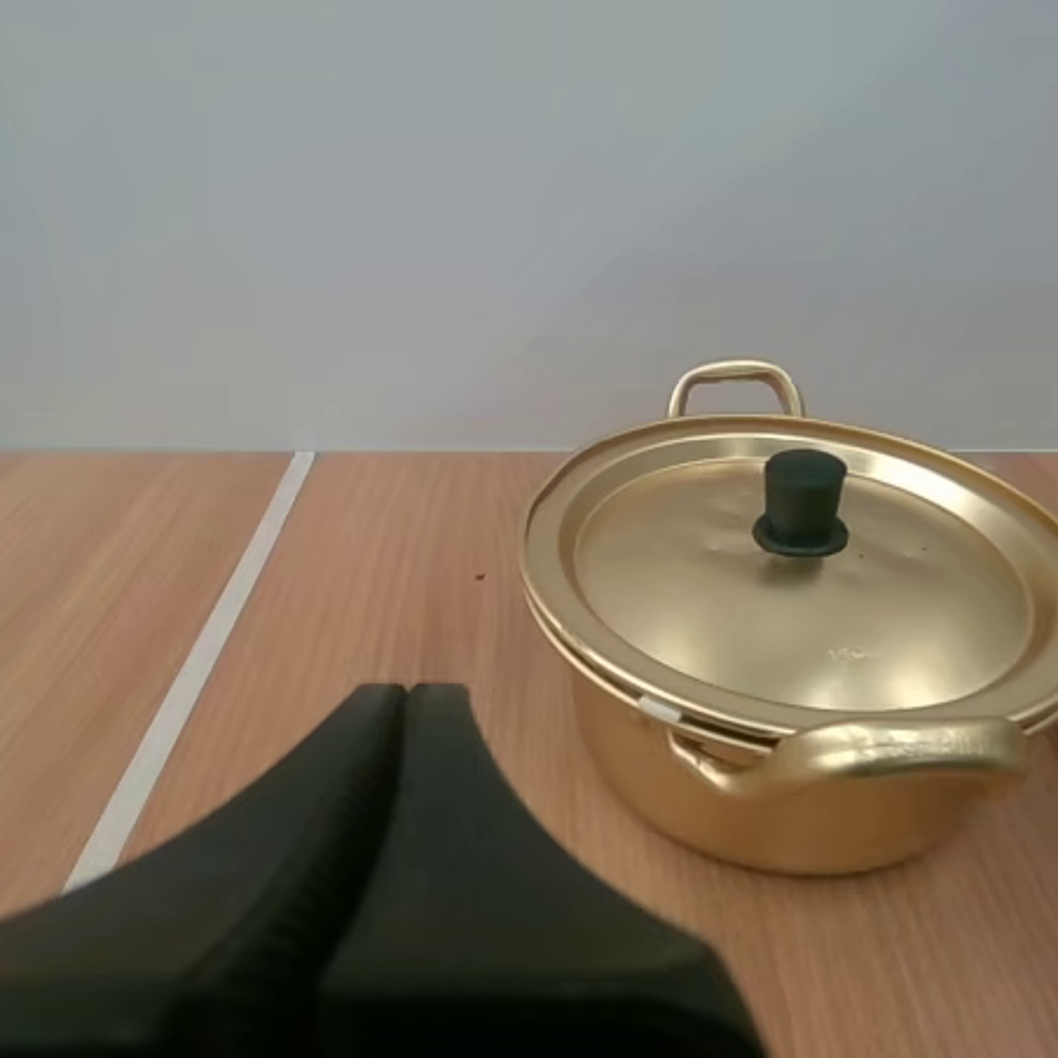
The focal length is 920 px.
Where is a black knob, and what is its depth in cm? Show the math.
Location: (801, 504)
Endpoints: (799, 450), (799, 555)
Apparent size = 555 - 450 = 105 px
True size ≈ 3.1 cm
Distance from the camera = focal length * true size / apparent size = 920 * 3.1 / 105 = 27.2 cm
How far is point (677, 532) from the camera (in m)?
0.29
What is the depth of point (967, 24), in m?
0.37
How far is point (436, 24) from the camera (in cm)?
38.5
